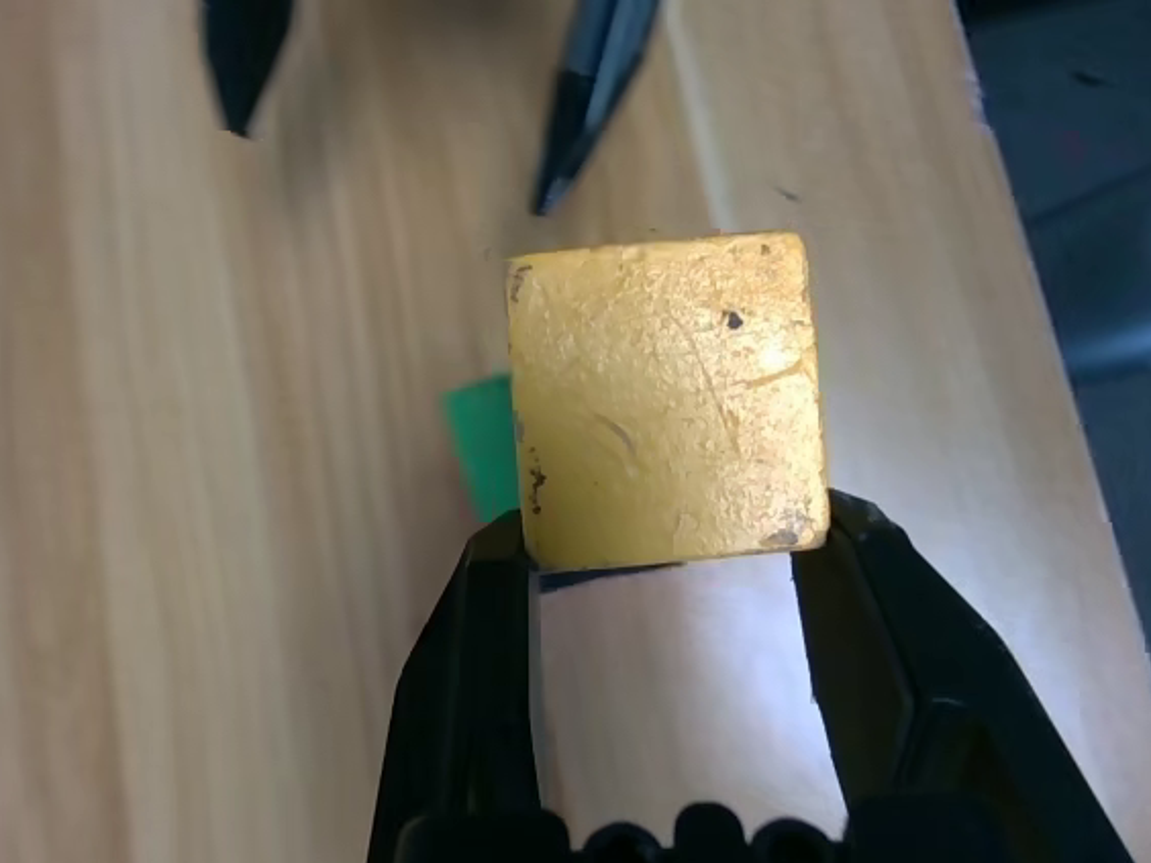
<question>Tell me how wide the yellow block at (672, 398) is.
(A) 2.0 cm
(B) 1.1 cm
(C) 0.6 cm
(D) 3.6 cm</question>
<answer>D</answer>
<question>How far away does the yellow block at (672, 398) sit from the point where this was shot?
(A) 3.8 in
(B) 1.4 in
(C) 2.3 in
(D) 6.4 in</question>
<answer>A</answer>
